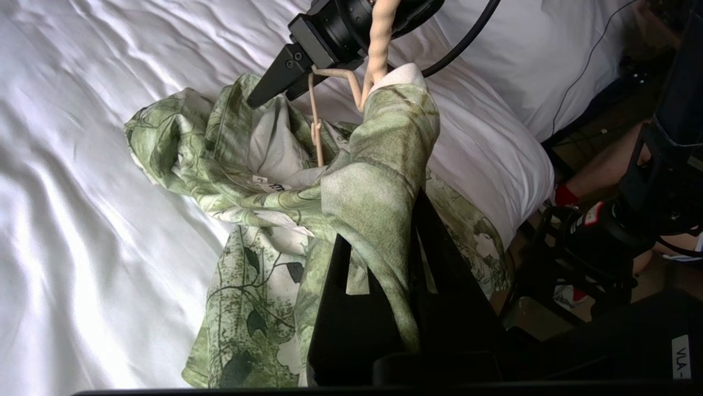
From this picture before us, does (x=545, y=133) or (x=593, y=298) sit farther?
(x=545, y=133)

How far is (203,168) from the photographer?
289 millimetres

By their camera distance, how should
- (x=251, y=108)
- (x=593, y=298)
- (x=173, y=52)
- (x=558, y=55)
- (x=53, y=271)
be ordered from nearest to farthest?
(x=53, y=271)
(x=251, y=108)
(x=173, y=52)
(x=593, y=298)
(x=558, y=55)

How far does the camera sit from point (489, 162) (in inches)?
22.21

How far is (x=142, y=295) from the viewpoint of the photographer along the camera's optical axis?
0.29 metres

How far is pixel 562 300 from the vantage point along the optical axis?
0.48m

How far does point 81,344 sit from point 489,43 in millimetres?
1226

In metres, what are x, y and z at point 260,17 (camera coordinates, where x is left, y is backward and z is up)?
(0.124, -0.494, 0.261)

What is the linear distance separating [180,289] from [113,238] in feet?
0.23

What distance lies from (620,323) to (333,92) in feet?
1.32

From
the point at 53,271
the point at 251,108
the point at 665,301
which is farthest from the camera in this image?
the point at 251,108

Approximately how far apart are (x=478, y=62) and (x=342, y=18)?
1029 mm

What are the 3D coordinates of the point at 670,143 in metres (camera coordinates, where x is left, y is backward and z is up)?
(-0.356, -0.385, 0.067)

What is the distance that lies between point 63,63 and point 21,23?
5.4cm

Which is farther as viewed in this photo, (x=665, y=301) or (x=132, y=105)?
(x=132, y=105)

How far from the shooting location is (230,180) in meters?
0.28

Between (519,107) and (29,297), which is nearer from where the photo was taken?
(29,297)

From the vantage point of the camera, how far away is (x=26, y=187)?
0.954ft

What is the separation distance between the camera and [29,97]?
0.32 metres

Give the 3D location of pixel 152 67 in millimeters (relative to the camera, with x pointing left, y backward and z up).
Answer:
(215, -388, 150)

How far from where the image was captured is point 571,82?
42.05 inches

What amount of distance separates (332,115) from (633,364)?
1.266 ft

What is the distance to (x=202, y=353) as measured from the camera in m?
0.27
